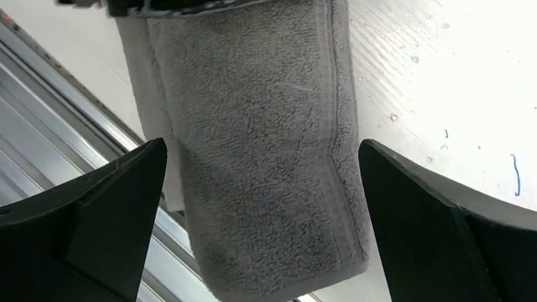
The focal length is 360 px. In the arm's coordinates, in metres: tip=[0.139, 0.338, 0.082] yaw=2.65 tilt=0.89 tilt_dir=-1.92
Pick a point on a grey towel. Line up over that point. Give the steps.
Grey towel: pixel (253, 80)
Going straight down, the gripper lands at: (262, 148)
Offset right in the image ≈ -0.002 m
Offset up in the image ≈ 0.027 m
Image right, in the arm's axes = (cos(yaw), sin(yaw)) = (cos(2.65), sin(2.65)) = (-0.882, 0.472)
Image up, in the arm's axes = (-sin(yaw), cos(yaw)) = (-0.472, -0.882)
Move = offset right * image right + offset up * image up = -0.002 * (-0.882, 0.472) + 0.027 * (-0.472, -0.882) = (-0.011, -0.025) m
Target = tip + move = (0.139, 0.338) + (-0.011, -0.025) = (0.128, 0.313) m
Distance to move = sqrt((-0.011)^2 + (-0.025)^2) = 0.027 m
Lined up to begin with (within 0.02 m)? 0.027 >= 0.02, so no
